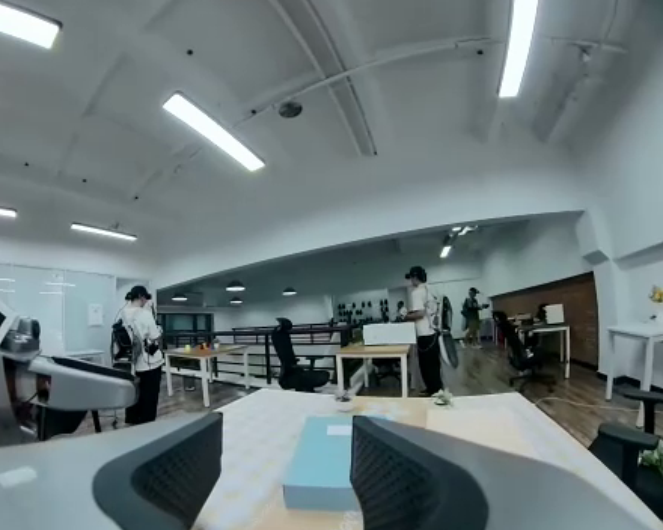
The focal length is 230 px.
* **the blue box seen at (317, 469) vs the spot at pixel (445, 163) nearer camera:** blue box seen at (317, 469)
